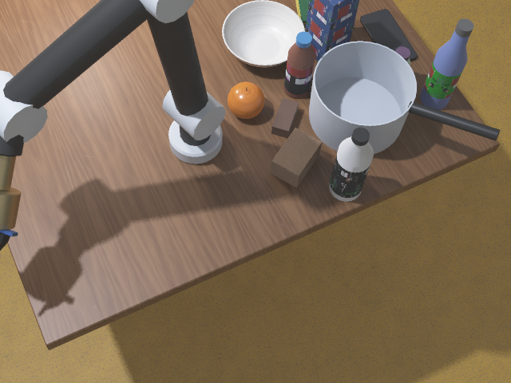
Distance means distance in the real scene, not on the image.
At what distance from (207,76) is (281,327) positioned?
81.3 cm

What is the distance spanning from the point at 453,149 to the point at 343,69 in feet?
0.91

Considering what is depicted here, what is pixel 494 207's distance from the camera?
2.27m

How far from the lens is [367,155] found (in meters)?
1.32

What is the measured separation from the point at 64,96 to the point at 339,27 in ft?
1.90

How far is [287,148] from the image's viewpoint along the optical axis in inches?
56.71

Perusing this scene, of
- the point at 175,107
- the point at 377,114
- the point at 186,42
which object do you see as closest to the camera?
the point at 186,42

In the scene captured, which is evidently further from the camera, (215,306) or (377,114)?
(215,306)

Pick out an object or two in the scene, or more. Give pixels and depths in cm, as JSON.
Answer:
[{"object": "bowl", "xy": [261, 33], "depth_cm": 162.7}, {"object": "block", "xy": [284, 118], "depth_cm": 149.8}]

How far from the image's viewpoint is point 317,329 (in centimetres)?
207.3

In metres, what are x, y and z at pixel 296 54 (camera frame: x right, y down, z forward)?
(0.079, -0.264, 1.443)

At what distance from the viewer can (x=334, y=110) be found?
1539 millimetres

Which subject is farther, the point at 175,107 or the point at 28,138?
the point at 175,107

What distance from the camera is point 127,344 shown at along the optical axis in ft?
6.67

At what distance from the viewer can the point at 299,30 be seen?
1591mm

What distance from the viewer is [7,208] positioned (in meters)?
1.17

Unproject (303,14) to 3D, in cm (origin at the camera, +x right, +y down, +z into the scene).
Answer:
(10.2, -38.1, 161.1)

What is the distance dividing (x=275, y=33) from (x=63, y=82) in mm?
632
